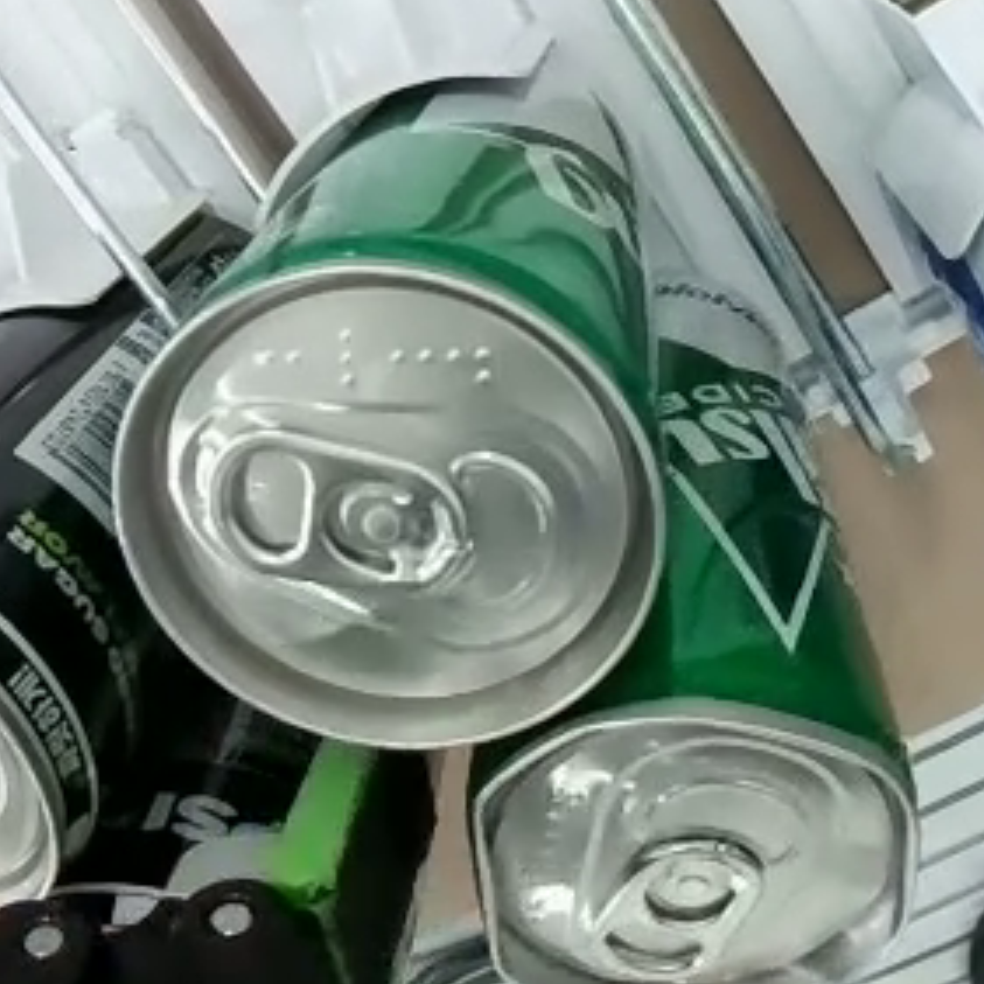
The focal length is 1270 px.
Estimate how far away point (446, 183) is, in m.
0.126
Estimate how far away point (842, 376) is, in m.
0.252
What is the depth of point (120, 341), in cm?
17.8
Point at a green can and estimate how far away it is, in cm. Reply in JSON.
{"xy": [386, 456], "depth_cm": 10.9}
